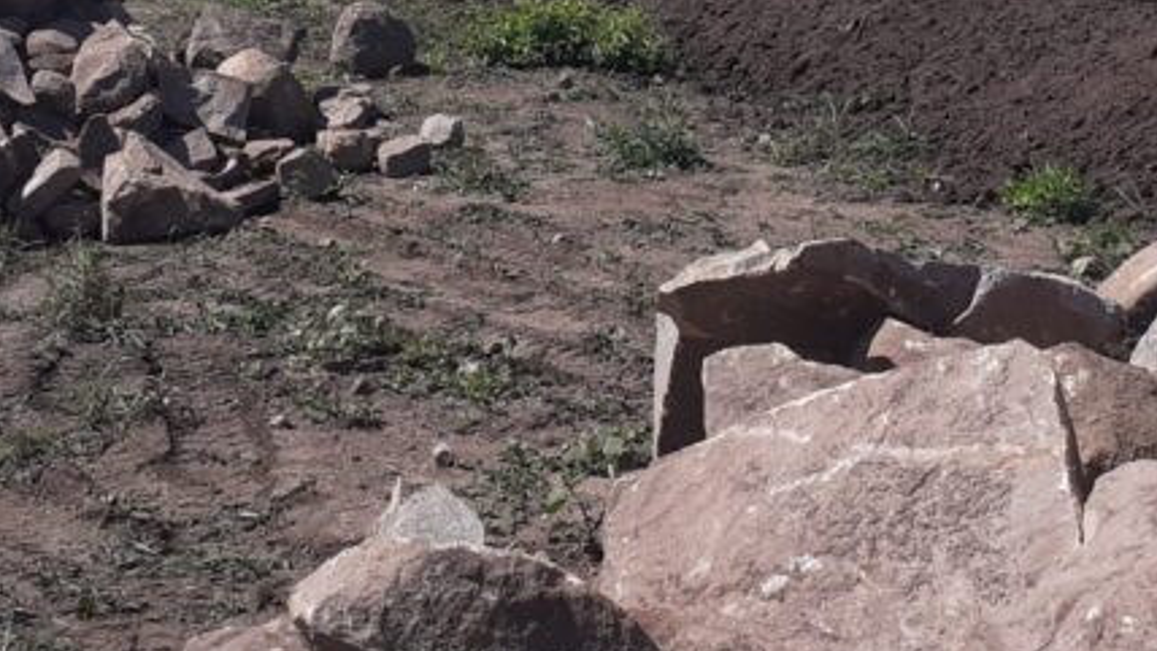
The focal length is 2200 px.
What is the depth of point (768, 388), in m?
4.480
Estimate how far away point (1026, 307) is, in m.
4.602
